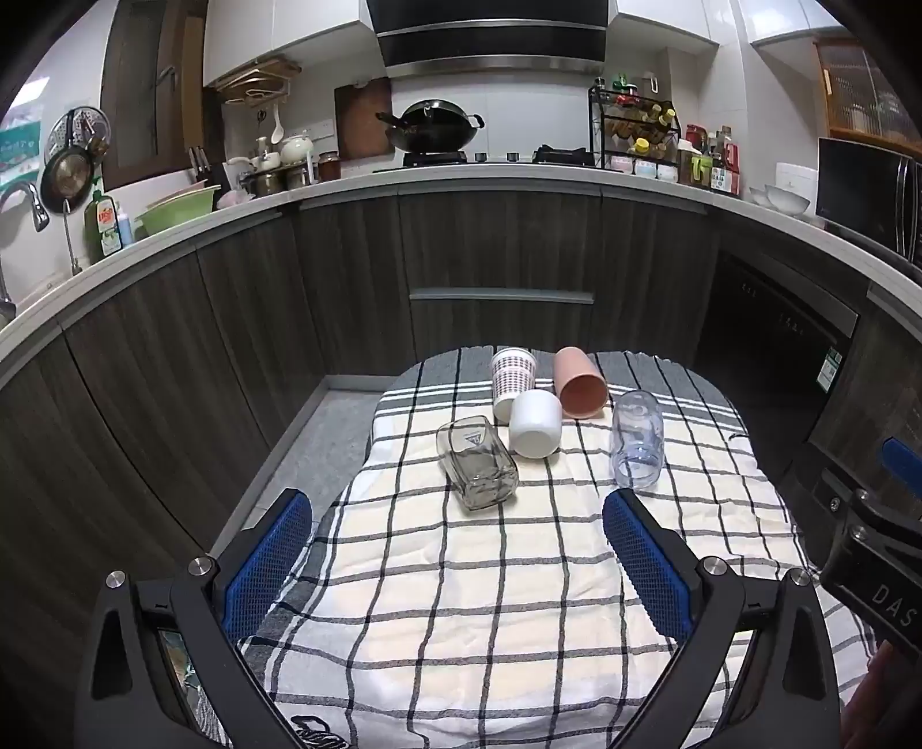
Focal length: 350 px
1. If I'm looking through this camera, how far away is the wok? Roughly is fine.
~93 centimetres
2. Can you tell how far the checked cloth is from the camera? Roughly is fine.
~30 centimetres
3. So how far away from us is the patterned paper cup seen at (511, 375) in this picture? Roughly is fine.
~48 centimetres
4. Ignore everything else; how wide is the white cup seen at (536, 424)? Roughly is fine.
~6 centimetres
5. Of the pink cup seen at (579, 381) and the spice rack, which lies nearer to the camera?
the pink cup
